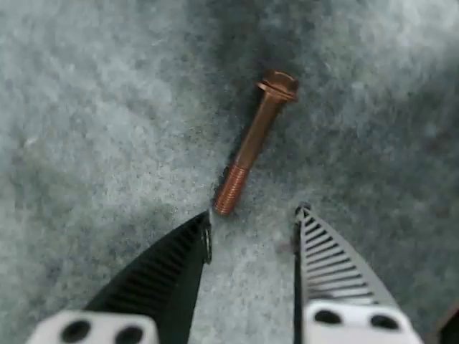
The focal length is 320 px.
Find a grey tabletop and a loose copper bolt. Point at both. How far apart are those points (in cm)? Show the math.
Grey tabletop: at (86, 108), depth ≈ 16.9 cm
Loose copper bolt: at (254, 146), depth ≈ 16.1 cm
Gap across the image ≈ 8.9 cm
Depth gap = 16.9 - 16.1 = 0.8 cm
Distance = √(gap across the image² + depth gap²) = √(8.9² + 0.8²) = 8.9 cm
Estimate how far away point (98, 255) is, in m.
0.20
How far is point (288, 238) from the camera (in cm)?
17.9
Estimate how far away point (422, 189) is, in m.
0.16
